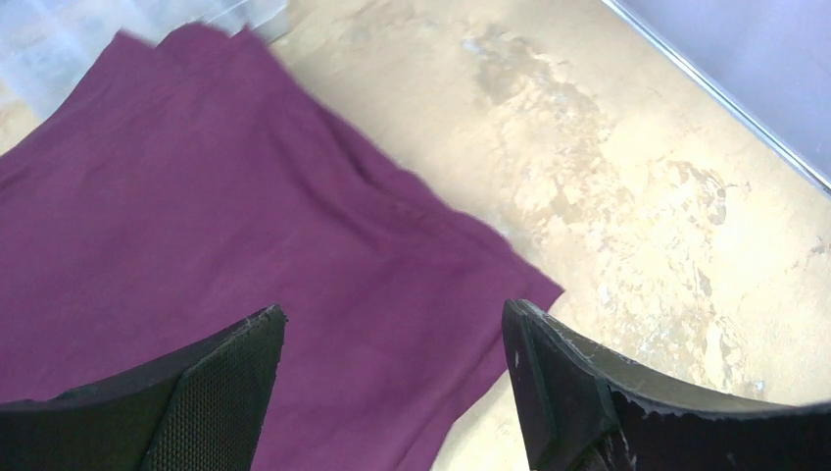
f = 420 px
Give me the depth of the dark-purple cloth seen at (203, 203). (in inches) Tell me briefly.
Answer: The depth is 10.5 inches.
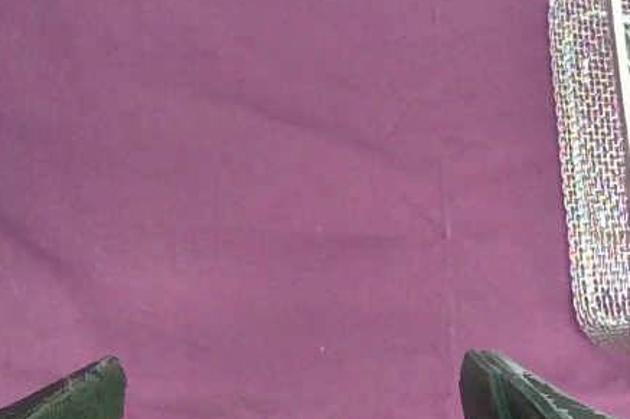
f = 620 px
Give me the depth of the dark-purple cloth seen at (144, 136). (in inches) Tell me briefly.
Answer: The depth is 12.2 inches.
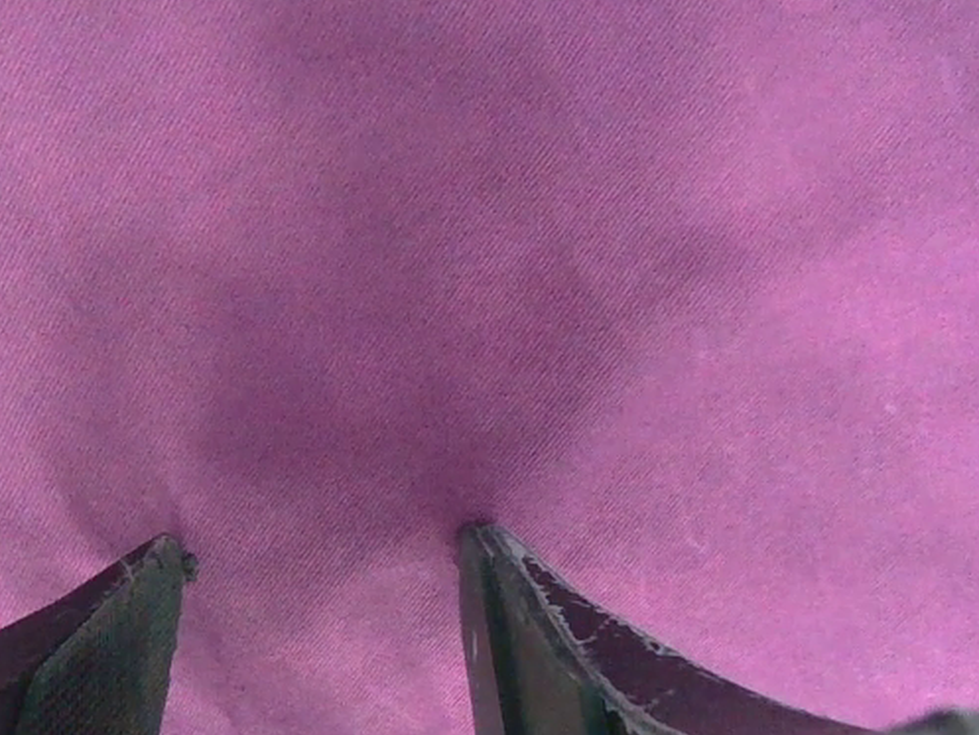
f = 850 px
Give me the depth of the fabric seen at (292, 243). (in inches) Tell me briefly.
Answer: The depth is 5.4 inches.
